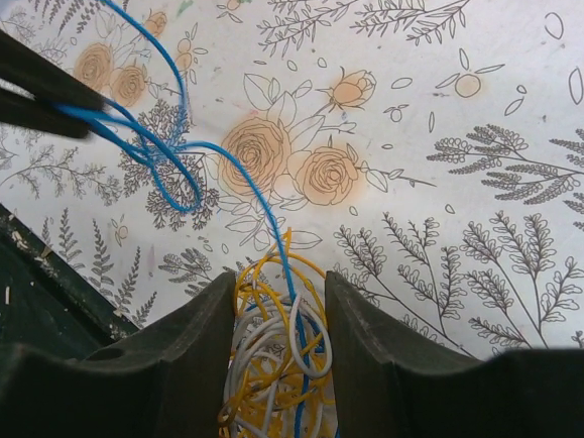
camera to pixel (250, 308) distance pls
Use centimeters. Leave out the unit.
17.0
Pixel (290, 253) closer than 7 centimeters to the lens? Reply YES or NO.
NO
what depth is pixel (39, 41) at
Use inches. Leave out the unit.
11.5
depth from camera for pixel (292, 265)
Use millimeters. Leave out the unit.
175
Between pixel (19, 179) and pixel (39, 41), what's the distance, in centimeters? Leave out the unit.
10.5
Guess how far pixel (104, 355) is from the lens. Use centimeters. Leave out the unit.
7.1
